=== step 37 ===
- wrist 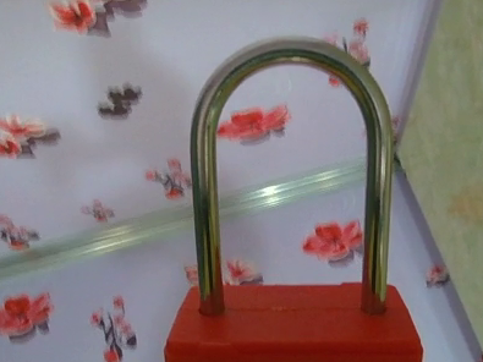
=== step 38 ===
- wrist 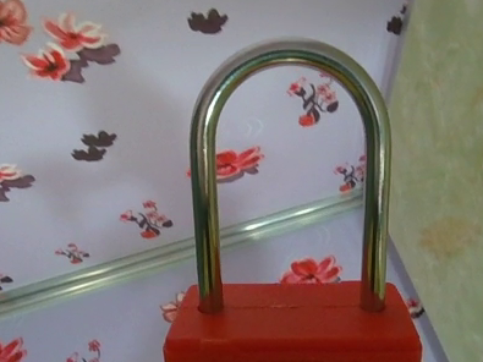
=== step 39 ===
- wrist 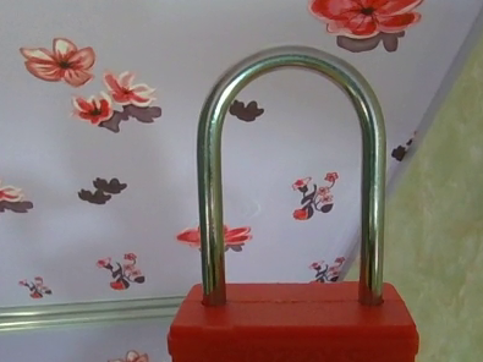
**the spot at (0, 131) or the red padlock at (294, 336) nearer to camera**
It's the red padlock at (294, 336).

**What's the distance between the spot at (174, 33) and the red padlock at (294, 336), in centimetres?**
They're about 46.0cm apart.

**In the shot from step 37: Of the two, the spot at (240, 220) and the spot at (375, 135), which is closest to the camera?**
The spot at (375, 135) is in front.

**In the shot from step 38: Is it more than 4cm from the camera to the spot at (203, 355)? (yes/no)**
yes

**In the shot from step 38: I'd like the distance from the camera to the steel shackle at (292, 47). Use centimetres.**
Roughly 7.9cm.

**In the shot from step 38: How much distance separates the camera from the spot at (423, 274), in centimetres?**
About 68.3cm from the camera.

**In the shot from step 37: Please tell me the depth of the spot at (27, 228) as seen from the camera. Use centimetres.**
Somewhere near 83.8cm.

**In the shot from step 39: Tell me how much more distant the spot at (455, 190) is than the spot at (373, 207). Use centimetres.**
43.4cm, approximately.

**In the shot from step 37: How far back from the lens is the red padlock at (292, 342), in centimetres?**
I'd say 6.9cm.

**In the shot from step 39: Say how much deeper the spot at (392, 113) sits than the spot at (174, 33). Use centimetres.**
by 10.6cm

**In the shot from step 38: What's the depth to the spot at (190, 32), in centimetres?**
Roughly 53.0cm.

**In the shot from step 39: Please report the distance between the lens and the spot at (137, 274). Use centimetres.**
Around 81.7cm.

